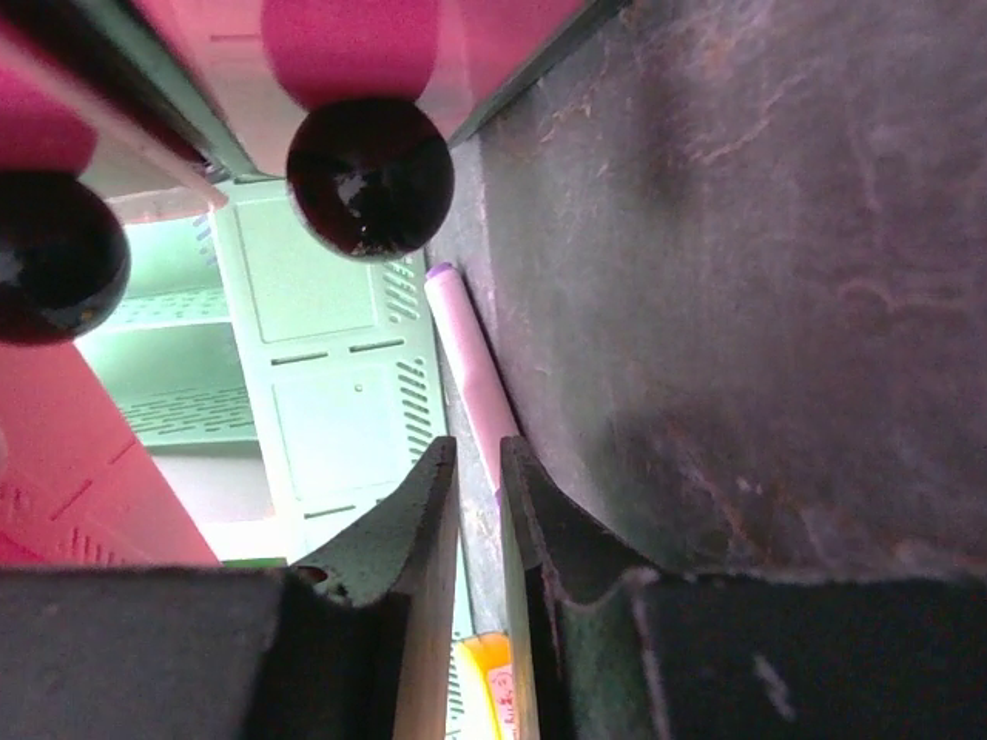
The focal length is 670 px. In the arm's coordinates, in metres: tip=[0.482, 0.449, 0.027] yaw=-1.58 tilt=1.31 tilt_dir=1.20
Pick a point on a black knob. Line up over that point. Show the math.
Black knob: pixel (367, 178)
Where the gripper would land: (558, 433)
Gap right in the picture ≈ -0.002 m
Gap up in the picture ≈ 0.060 m
Picture right, in the arm's axes = (cos(yaw), sin(yaw)) = (cos(-1.58), sin(-1.58)) = (-0.009, -1.000)
Picture up, in the arm's axes = (-sin(yaw), cos(yaw)) = (1.000, -0.009)
Move = gap right × picture right + gap up × picture up = -0.002 × (-0.009, -1.000) + 0.060 × (1.000, -0.009) = (0.060, 0.001) m
Goal = tip + move = (0.482, 0.449) + (0.060, 0.001) = (0.542, 0.450) m
Length of the move = √(0.060² + 0.001²) = 0.060 m
Lined up before moving (within 0.02 m)? 0.060 ≥ 0.02, so no
